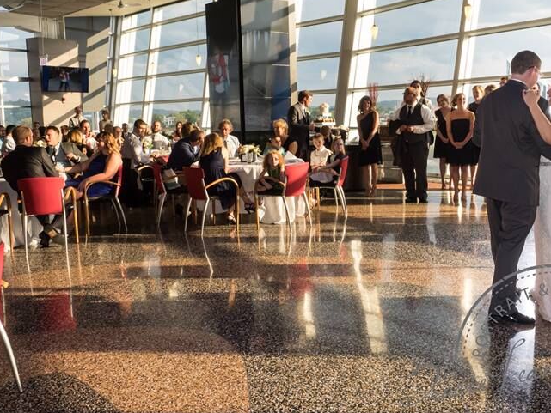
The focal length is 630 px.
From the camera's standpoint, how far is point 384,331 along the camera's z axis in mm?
3864

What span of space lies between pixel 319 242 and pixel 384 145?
261 inches

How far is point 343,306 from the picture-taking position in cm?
443

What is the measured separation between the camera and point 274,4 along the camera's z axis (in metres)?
13.0

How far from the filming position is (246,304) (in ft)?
15.0

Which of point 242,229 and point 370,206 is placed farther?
point 370,206

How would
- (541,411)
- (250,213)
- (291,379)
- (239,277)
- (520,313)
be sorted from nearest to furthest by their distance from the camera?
1. (541,411)
2. (291,379)
3. (520,313)
4. (239,277)
5. (250,213)

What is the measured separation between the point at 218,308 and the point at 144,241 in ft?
9.53

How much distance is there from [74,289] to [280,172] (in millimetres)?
3031

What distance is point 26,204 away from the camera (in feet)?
21.9

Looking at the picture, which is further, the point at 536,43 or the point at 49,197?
the point at 536,43

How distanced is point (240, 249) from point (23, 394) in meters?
3.40

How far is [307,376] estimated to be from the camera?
326 centimetres

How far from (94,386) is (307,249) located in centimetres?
334

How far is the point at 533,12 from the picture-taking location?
34.4 feet

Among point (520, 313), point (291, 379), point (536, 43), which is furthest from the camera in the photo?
point (536, 43)

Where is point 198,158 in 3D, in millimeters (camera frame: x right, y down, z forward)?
(-934, -595, 7831)

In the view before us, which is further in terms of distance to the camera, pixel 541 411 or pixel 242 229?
pixel 242 229

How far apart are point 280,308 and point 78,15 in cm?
2049

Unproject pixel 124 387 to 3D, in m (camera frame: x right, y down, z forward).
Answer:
(-0.75, 0.90, 3.27)

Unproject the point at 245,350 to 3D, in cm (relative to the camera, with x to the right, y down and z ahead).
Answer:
(-17, 82, 368)

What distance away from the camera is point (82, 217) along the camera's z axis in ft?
30.4

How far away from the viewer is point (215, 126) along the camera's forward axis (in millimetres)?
13588
